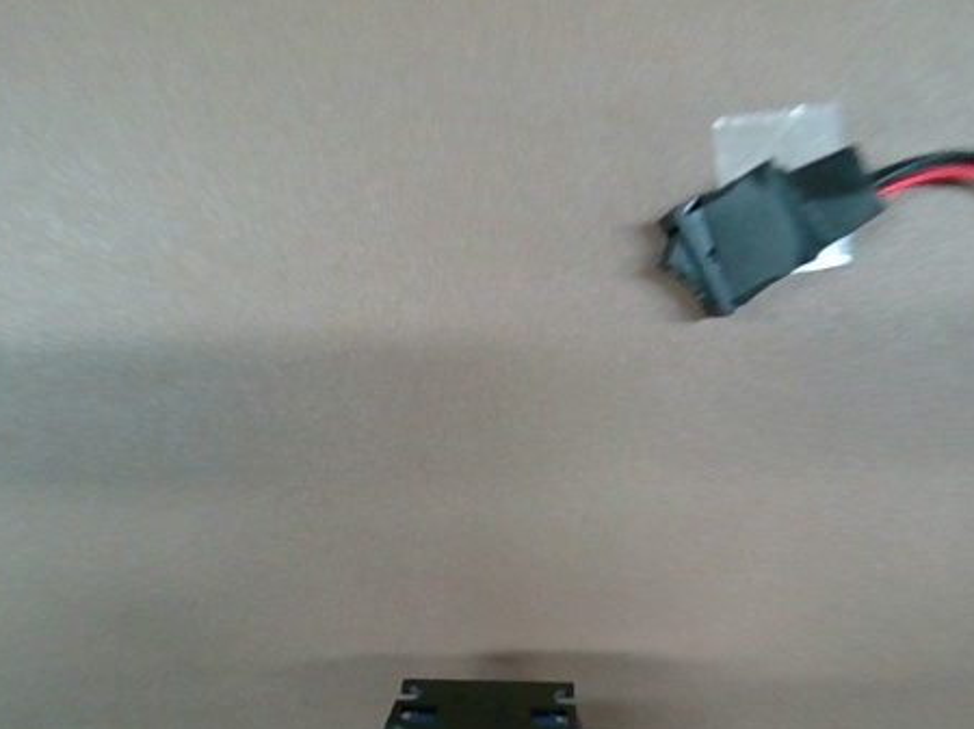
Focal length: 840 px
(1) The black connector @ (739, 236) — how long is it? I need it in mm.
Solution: About 38mm.
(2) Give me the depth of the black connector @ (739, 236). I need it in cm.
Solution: About 14.9cm.
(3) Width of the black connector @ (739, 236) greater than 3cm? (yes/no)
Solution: No.
